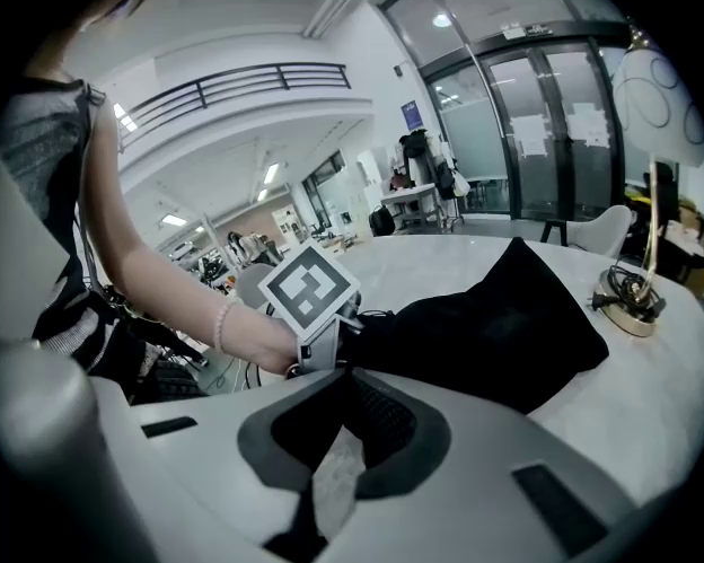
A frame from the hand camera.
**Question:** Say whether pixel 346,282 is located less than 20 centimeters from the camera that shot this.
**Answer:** Yes

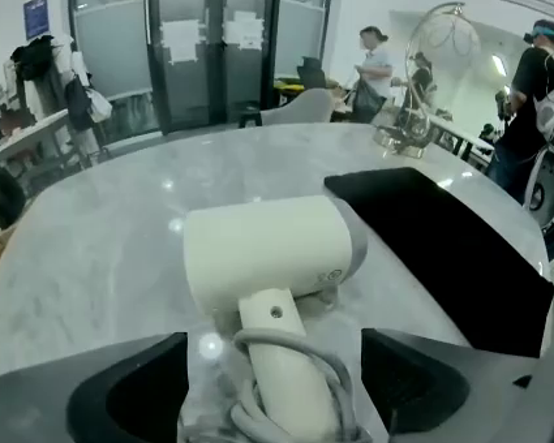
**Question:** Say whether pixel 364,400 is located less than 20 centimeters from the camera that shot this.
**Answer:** Yes

